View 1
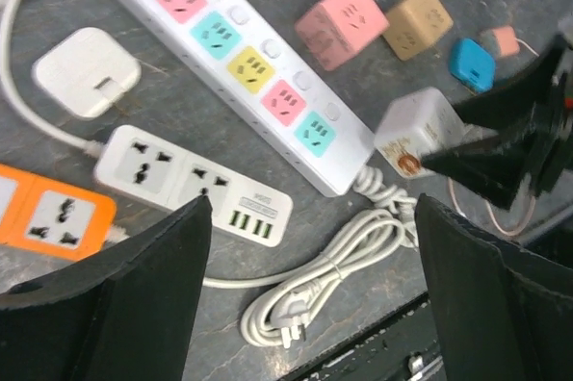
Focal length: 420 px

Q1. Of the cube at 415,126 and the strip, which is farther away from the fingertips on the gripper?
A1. The strip.

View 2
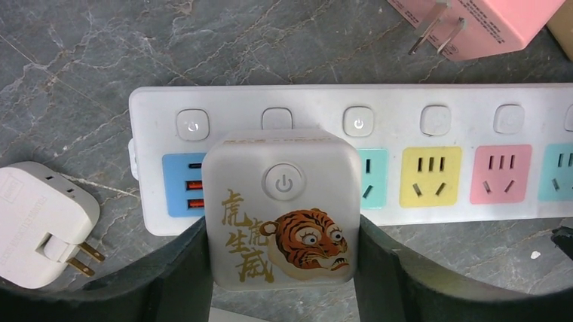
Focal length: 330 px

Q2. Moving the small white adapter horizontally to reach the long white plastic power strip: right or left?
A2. Right.

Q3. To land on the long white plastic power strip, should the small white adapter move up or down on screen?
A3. Up.

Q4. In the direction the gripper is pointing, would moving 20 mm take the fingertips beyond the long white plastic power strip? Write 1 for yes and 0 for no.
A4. 0

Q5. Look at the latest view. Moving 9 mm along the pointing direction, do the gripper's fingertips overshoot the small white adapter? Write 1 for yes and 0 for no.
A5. 0

